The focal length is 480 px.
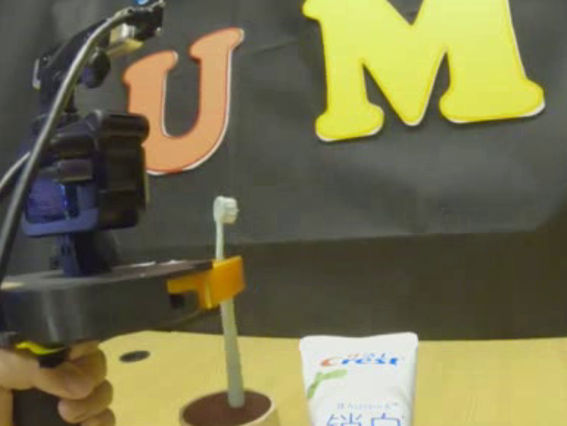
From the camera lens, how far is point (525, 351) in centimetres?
54.3

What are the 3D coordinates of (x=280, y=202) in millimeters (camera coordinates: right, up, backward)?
(-5, 20, -788)

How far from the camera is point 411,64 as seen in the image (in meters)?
0.671

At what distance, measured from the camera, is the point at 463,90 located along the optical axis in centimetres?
62.4

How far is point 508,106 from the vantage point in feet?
1.920

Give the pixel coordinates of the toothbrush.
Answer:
[227, 302]

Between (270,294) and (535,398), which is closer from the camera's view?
(535,398)

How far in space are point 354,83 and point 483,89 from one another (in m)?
0.210

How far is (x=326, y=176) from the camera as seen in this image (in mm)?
749

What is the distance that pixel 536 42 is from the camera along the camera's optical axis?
1.809 ft

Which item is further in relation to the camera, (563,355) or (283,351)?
(283,351)

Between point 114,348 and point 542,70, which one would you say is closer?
point 542,70

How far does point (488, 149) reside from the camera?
606 mm

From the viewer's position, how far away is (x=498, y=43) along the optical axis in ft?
1.926

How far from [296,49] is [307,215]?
1.094ft

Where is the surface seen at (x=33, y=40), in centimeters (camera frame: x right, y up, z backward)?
(-72.3, 55.1, -109.2)

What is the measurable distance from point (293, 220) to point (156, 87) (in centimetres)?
48.4

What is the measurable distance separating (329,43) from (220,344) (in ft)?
1.968
